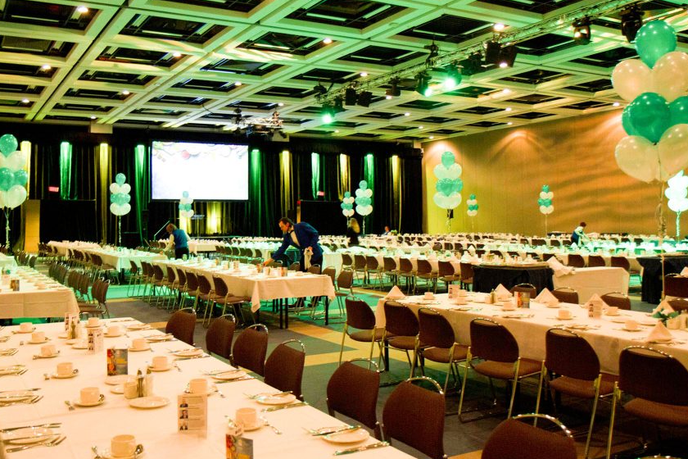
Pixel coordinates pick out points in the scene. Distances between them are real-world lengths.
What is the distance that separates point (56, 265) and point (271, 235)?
45.1 ft

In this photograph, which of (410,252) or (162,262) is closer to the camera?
(162,262)

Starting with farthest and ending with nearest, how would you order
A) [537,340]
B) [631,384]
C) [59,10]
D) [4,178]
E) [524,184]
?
[524,184]
[4,178]
[59,10]
[537,340]
[631,384]

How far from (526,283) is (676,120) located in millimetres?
3784

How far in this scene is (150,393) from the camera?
9.53 feet

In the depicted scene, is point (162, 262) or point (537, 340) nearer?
point (537, 340)

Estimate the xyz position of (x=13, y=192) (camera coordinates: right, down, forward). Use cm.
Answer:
(-678, -76, 1322)

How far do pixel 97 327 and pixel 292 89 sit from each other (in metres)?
13.9

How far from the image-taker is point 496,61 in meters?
11.6

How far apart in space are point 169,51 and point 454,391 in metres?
9.71

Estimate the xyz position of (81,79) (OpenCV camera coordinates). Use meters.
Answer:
(-6.33, -3.60, 15.65)

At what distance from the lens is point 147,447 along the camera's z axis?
2.28 meters

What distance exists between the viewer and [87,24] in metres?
11.4

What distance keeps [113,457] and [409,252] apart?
1417 centimetres

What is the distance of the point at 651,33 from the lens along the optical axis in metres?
6.25

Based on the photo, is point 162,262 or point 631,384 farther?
point 162,262

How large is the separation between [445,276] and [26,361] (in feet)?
28.7

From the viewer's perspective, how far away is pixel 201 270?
407 inches

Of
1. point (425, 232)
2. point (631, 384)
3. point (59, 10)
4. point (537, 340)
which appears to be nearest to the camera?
point (631, 384)

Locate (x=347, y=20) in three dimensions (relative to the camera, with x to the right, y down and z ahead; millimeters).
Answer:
(63, -3663, 11518)

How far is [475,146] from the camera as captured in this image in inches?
1025

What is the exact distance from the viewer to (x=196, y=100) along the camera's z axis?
18828 millimetres

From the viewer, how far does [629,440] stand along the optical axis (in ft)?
14.1
